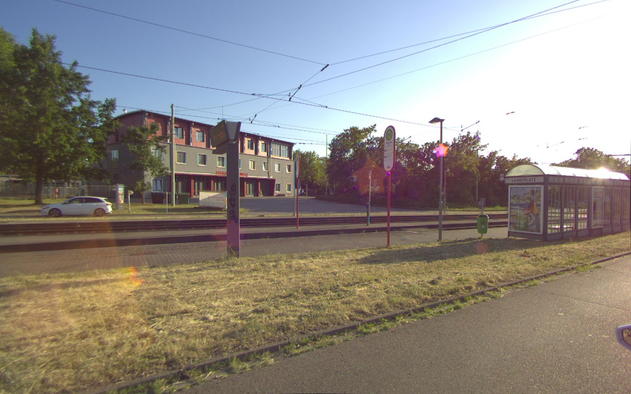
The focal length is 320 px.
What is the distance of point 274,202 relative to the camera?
1817 inches

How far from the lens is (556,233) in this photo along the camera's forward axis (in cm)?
1337

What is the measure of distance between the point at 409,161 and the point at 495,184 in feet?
82.6

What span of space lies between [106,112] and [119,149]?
16.6m

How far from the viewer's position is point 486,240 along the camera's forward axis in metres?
11.1

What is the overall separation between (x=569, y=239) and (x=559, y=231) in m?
1.62

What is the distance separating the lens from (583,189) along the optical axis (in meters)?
14.8

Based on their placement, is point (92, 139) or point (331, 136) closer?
point (92, 139)

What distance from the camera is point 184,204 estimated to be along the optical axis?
35.5 metres

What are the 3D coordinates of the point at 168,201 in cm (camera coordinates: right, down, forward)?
(-1742, 20, 3772)

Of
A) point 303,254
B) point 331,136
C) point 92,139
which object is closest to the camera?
point 303,254

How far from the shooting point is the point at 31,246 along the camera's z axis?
10041 mm

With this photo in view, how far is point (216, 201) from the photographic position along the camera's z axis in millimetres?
34643

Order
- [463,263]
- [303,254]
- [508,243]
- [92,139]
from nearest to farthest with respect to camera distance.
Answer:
[463,263] < [303,254] < [508,243] < [92,139]

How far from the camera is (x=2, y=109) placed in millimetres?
25606

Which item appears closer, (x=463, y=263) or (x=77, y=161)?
(x=463, y=263)

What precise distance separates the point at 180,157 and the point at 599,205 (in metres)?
50.3

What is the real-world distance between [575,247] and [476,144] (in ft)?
202

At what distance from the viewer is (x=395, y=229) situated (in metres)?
16.7

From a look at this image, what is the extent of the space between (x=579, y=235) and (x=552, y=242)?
3.49 m

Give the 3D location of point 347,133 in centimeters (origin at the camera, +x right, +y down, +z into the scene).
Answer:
(582, -1248, 6372)

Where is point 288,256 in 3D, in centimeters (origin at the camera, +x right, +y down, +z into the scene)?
(-76, 141, 831)

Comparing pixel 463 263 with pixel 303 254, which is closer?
pixel 463 263
